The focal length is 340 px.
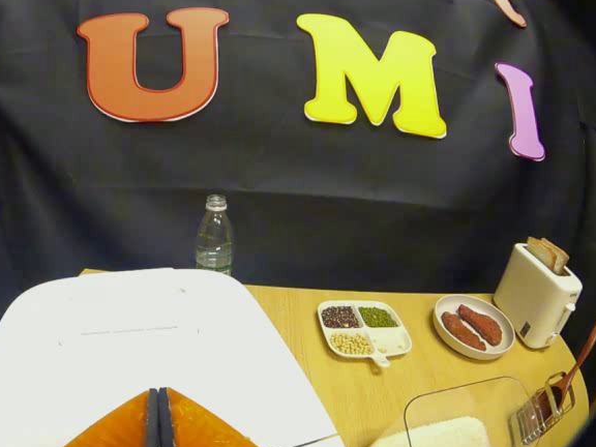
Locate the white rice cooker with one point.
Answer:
(141, 349)

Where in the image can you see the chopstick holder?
(534,416)

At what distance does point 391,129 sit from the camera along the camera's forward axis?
0.728 m

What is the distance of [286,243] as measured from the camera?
0.755 meters

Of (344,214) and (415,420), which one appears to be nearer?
(415,420)

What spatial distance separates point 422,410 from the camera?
35.2 centimetres

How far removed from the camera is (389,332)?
544 mm

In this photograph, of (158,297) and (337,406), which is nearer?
(158,297)

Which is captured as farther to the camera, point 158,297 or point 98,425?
point 158,297

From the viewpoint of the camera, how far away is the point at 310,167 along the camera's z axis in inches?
28.21

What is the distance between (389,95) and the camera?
705 millimetres

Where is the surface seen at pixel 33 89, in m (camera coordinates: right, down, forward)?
(-0.529, -0.362, 0.493)

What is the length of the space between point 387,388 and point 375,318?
0.177 m

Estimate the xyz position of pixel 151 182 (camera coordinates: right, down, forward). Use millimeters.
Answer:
(-303, -103, 642)

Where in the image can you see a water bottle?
[214,235]

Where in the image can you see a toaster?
(537,287)

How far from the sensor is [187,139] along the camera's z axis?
0.640 metres

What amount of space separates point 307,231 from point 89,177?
1.660 feet

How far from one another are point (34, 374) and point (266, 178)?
0.609 meters

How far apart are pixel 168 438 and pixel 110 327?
17.2cm

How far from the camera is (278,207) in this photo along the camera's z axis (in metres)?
0.725
